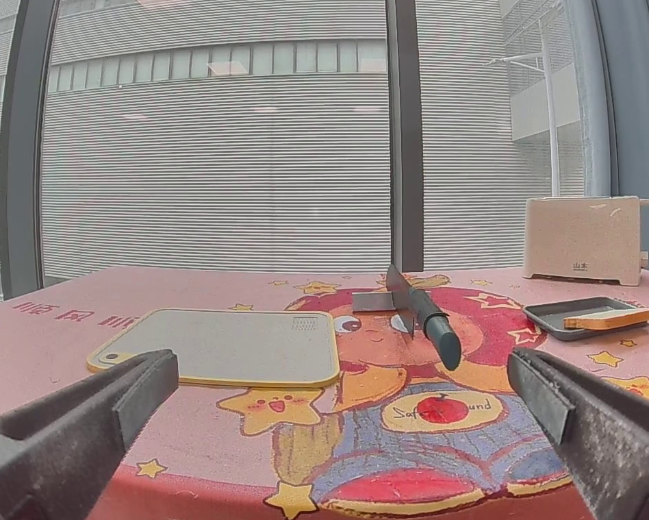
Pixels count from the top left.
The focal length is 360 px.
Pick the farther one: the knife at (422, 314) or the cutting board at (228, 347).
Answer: Farther: the cutting board
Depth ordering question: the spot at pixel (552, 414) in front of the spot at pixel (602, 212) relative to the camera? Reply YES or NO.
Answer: YES
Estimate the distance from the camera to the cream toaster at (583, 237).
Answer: I'd estimate 562 millimetres.
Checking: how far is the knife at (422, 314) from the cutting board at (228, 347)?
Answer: Best guess: 209 millimetres.
